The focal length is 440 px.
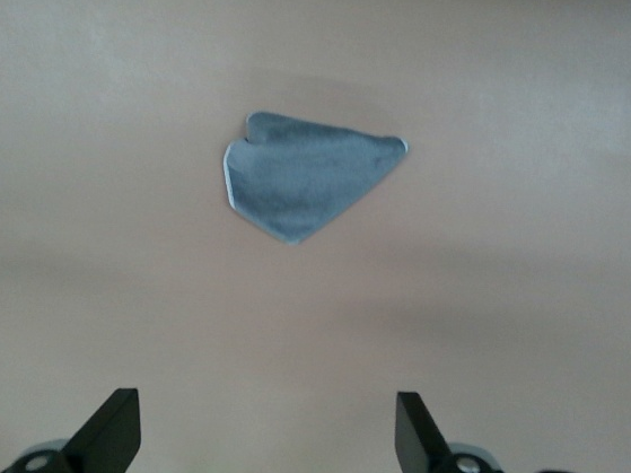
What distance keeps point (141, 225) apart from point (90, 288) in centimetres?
11.9

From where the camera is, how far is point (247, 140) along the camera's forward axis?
1.834ft

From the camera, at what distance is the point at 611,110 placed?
571 mm

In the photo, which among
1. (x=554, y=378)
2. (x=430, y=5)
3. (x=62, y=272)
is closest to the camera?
(x=430, y=5)

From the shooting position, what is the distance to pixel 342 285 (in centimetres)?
61.0

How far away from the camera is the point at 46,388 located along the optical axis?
0.627 m

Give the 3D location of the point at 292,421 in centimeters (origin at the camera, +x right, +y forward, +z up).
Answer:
(-3.4, 65.6, -28.1)

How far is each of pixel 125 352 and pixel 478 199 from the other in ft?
1.767

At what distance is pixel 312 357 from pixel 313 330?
4.3 cm

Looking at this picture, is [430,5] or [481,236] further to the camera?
[481,236]

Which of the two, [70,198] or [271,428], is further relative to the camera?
[271,428]

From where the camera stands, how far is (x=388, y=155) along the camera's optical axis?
565mm

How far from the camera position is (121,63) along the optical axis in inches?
20.90

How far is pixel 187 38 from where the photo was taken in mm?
528

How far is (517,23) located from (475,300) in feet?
1.189

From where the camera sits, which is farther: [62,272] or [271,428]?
[271,428]

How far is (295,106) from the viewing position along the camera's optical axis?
554 mm

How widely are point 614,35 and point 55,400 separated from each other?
90.7cm

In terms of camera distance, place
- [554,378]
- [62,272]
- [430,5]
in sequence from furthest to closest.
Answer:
1. [554,378]
2. [62,272]
3. [430,5]

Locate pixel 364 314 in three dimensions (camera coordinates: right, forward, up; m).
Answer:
(0.068, 0.620, -0.110)

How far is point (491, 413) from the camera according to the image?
665 millimetres

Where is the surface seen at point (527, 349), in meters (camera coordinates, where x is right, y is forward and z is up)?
(0.310, 0.644, -0.165)

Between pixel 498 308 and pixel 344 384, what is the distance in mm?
246
